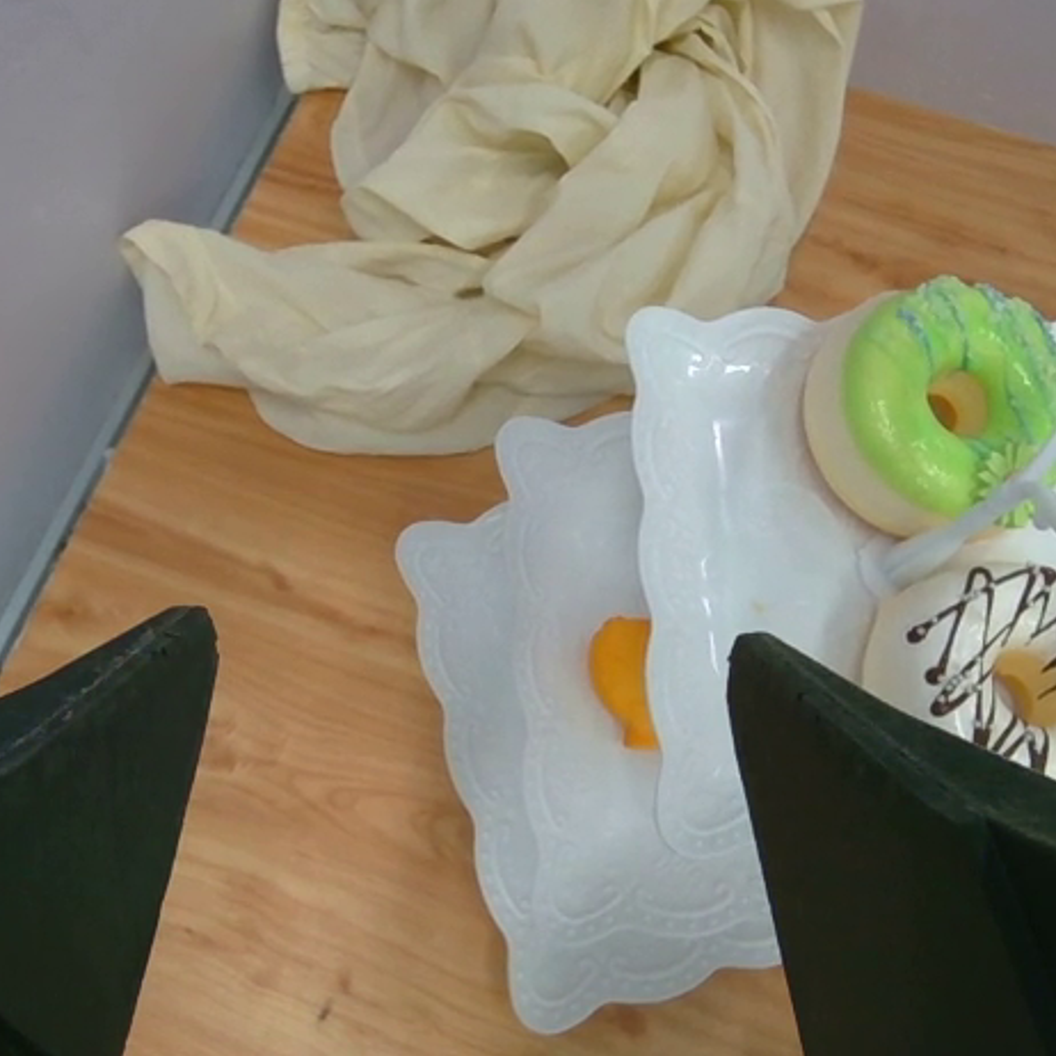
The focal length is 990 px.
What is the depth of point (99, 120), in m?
0.489
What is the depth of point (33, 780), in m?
0.090
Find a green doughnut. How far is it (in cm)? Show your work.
Location: (945, 330)
Edge pixels: (861, 455), (1041, 317)
Apparent size = sqrt((1041 - 861)^2 + (455 - 317)^2) = 227 px
Physical size: about 5.9 cm
Distance from the camera = focal length * physical size / apparent size = 990 * 5.9 / 227 = 25.7 cm
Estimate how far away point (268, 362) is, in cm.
52.1
